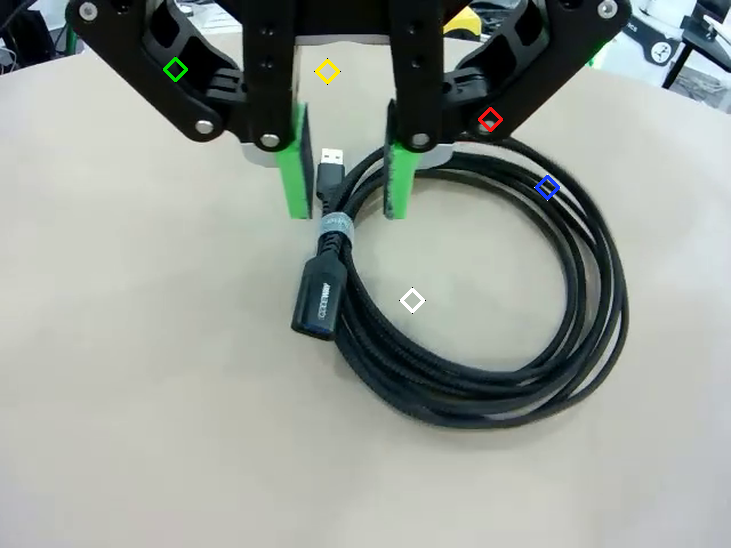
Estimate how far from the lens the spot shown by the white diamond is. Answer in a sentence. The spot shown by the white diamond sits 18.2 cm from the camera.
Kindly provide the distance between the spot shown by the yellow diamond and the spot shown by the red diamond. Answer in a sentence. The distance from the spot shown by the yellow diamond to the spot shown by the red diamond is 21.2 cm.
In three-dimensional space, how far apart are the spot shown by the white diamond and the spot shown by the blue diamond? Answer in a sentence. Taking depth into account, the spot shown by the white diamond and the spot shown by the blue diamond are 11.0 cm apart.
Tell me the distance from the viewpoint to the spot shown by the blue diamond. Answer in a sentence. The spot shown by the blue diamond sits 21.9 cm from the camera.
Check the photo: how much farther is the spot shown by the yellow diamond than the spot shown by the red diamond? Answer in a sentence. Measured from the camera, the spot shown by the yellow diamond sits behind the spot shown by the red diamond by 17.6 cm.
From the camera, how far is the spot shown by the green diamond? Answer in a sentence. The distance from the camera to the spot shown by the green diamond comes out to 8.6 cm.
